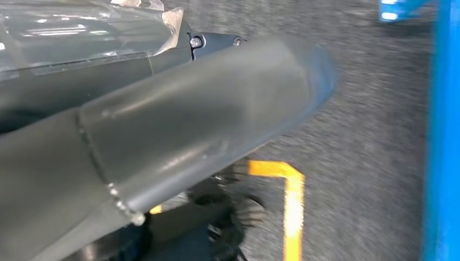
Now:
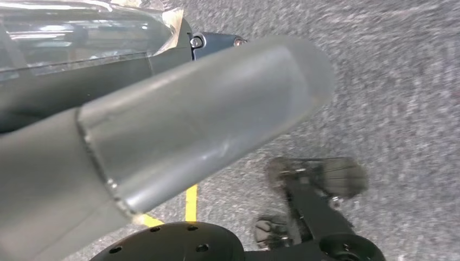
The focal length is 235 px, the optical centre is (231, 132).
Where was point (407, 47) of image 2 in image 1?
[269, 31]
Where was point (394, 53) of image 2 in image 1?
[262, 34]
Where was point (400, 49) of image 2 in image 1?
[265, 32]
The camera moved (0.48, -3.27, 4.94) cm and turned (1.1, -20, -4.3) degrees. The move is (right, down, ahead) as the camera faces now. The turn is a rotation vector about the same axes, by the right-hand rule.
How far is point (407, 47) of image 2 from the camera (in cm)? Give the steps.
Same point in image 1: (269, 31)
Lens distortion: small
With the camera's turn undone = (269, 31) rotated by (-1.1, 20, 4.3) degrees = (370, 30)
Disparity in x = 370 − 407 = -37 px
Pixels from centre = 370 − 231 = 139 px
Depth = (focal length × move right − pixels from centre × move ahead) / disparity = (235 × 0.48 − 139 × 4.94) / (-37) = (112.8 − 686.66) / (-37) = -573.86 / (-37) = 15.5 cm
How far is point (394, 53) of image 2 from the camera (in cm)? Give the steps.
Same point in image 1: (262, 34)
Lens distortion: small
With the camera's turn undone = (262, 34) rotated by (-1.1, 20, 4.3) degrees = (361, 34)
Disparity in x = 361 − 394 = -33 px
Pixels from centre = 361 − 231 = 130 px
Depth = (focal length × move right − pixels from centre × move ahead) / disparity = (235 × 0.48 − 130 × 4.94) / (-33) = (112.8 − 642.2) / (-33) = -529.4 / (-33) = 16.0 cm
